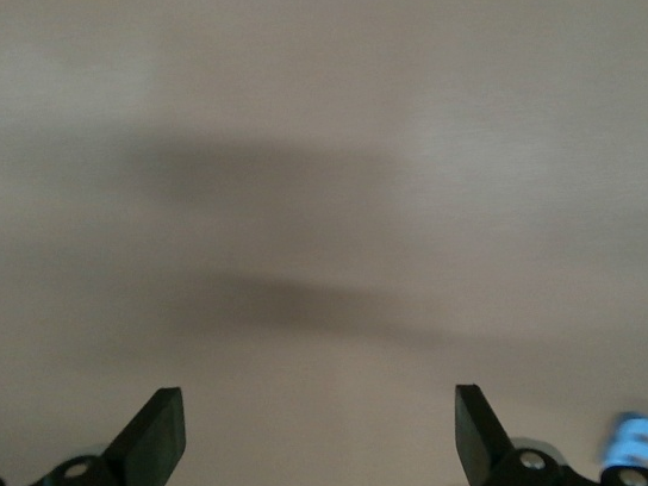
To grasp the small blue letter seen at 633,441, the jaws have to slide right.
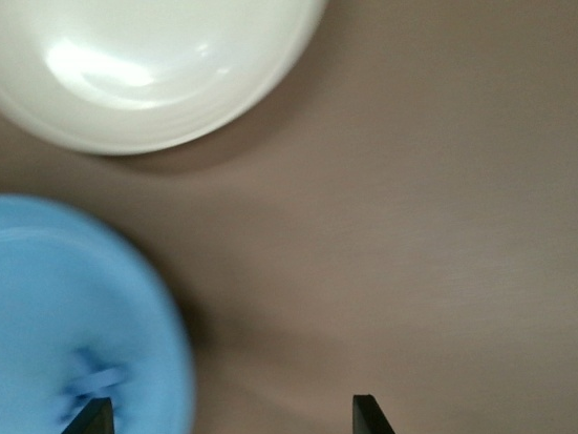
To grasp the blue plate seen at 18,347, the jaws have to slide left.
